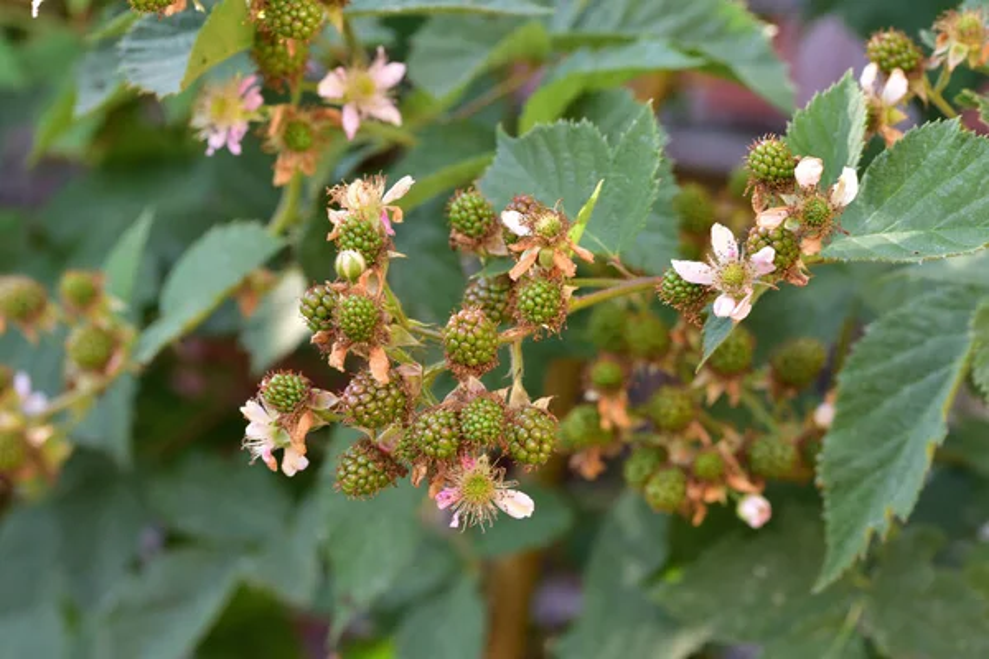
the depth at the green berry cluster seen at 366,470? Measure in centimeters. 34.5 cm
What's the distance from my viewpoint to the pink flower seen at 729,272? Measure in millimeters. 339 mm
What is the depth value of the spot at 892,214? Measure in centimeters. 34.7 cm
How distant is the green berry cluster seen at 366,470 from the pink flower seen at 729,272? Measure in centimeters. 8.7 cm
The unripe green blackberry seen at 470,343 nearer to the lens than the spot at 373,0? Yes
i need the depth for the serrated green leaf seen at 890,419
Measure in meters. 0.391 m
